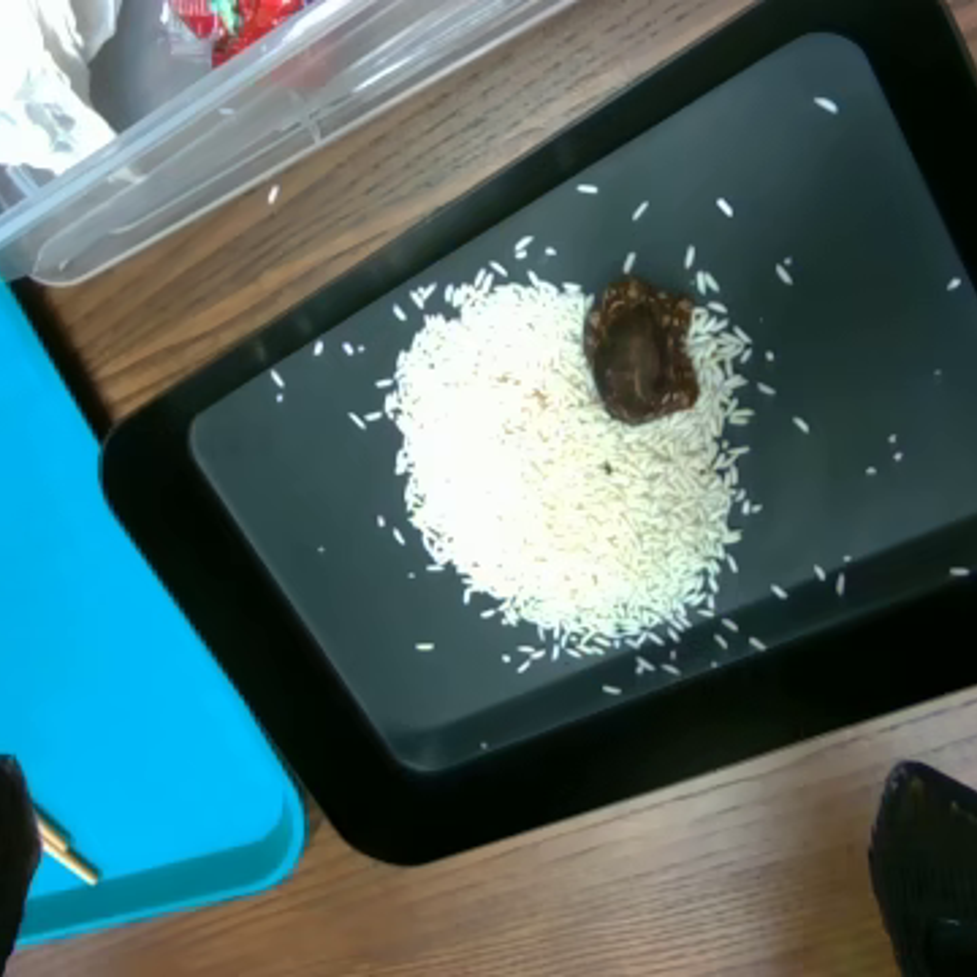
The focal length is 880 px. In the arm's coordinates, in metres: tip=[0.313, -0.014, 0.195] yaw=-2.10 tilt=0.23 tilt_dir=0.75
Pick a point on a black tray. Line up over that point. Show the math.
Black tray: pixel (446, 750)
Going straight down, the gripper lands at: (590, 380)
Gap right in the image ≈ -0.047 m
Gap up in the image ≈ -0.150 m
Image right, in the arm's axes = (cos(yaw), sin(yaw)) = (cos(-2.10), sin(-2.10)) = (-0.505, -0.863)
Image up, in the arm's axes = (-sin(yaw), cos(yaw)) = (0.863, -0.505)
Move = gap right × image right + gap up × image up = -0.047 × (-0.505, -0.863) + (-0.150) × (0.863, -0.505) = (-0.106, 0.116) m
New position = tip + move = (0.313, -0.014) + (-0.106, 0.116) = (0.207, 0.102) m
Distance to move = √((-0.106)² + 0.116²) = 0.157 m
Lined up before the move (within 0.02 m)? 0.157 ≥ 0.02, so no
